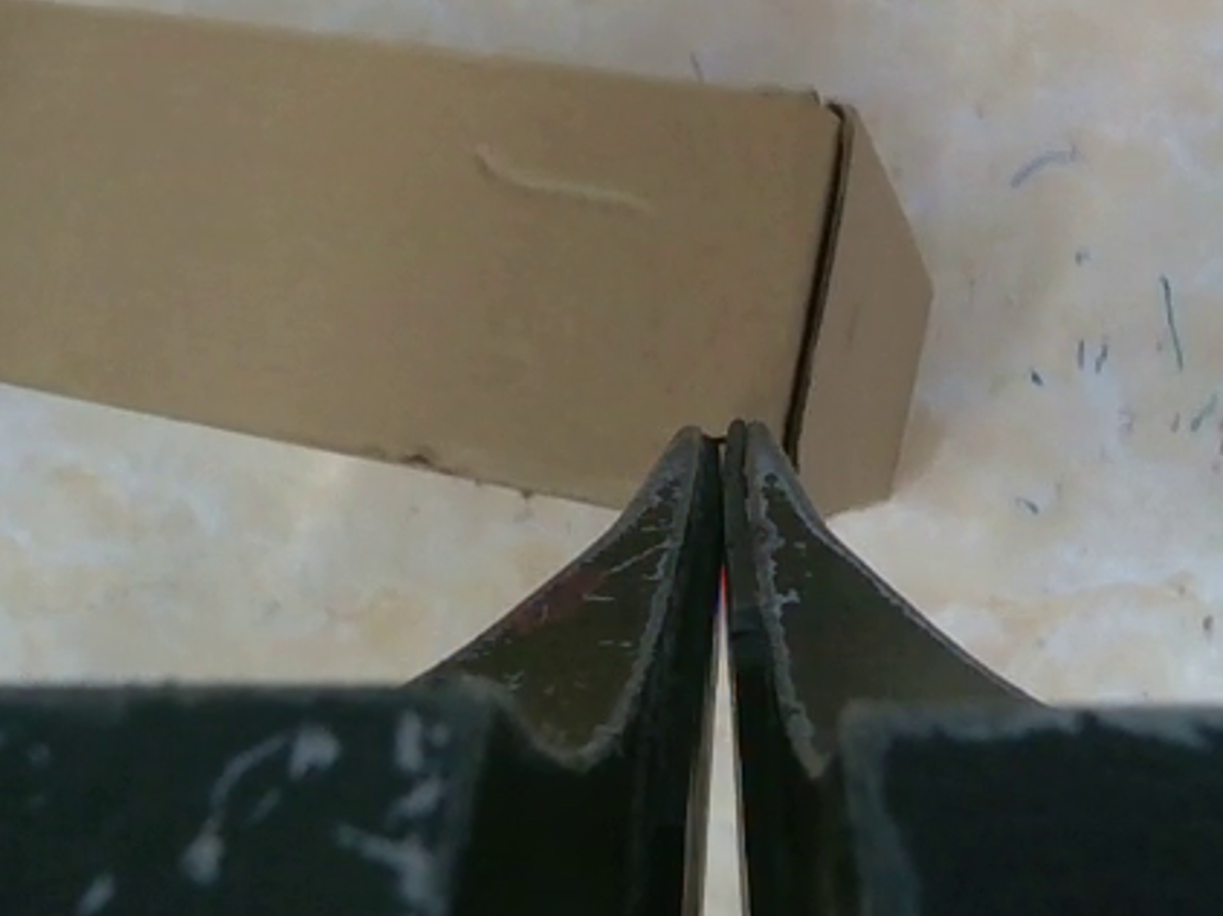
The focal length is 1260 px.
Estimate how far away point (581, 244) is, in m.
0.17
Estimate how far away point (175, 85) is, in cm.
18.9
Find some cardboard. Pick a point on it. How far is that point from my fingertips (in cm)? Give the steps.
Where the fingertips would meet: at (723, 448), depth ≈ 14.9 cm
Cardboard: at (436, 259), depth ≈ 17.7 cm
Forward = object depth - fingertip depth = 17.7 - 14.9 = 2.8 cm
Right of the fingertips ≈ -4.1 cm
Down from the fingertips ≈ -2.3 cm
Total distance = sqrt(forward^2 + right^2 + down^2) = sqrt(2.8^2 + (-4.1)^2 + (-2.3)^2) = 5.5 cm
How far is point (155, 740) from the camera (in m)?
0.03
